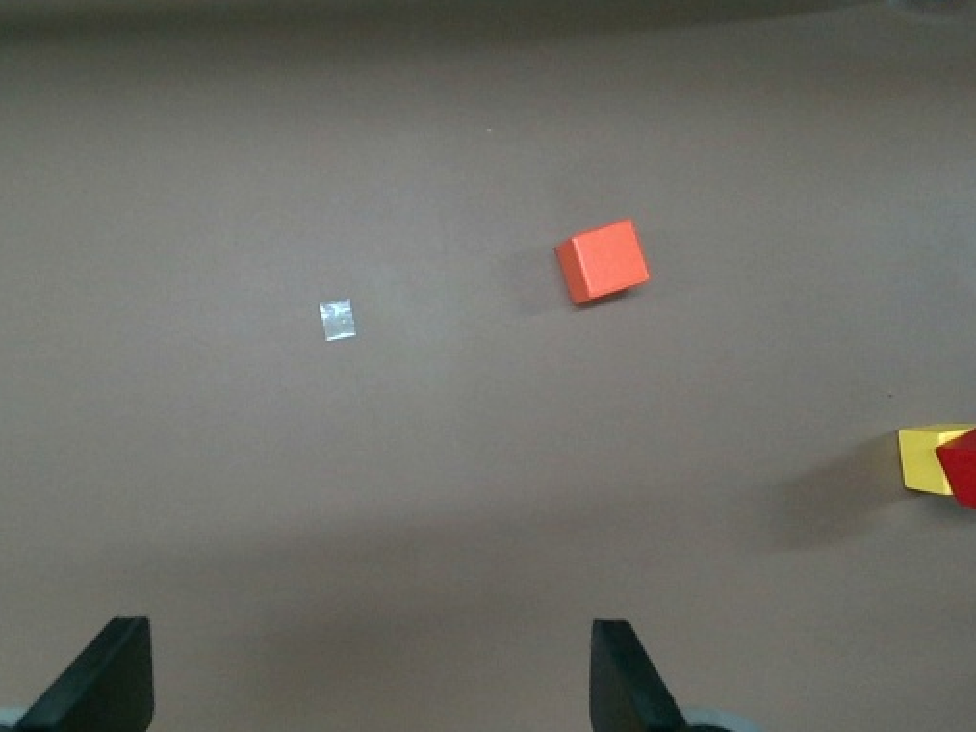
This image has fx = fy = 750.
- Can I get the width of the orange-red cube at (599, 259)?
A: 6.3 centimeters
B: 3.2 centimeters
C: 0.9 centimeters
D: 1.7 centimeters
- A
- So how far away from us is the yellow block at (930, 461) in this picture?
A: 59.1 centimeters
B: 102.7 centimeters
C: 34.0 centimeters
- A
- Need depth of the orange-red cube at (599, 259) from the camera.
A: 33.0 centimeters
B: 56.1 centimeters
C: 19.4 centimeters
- B
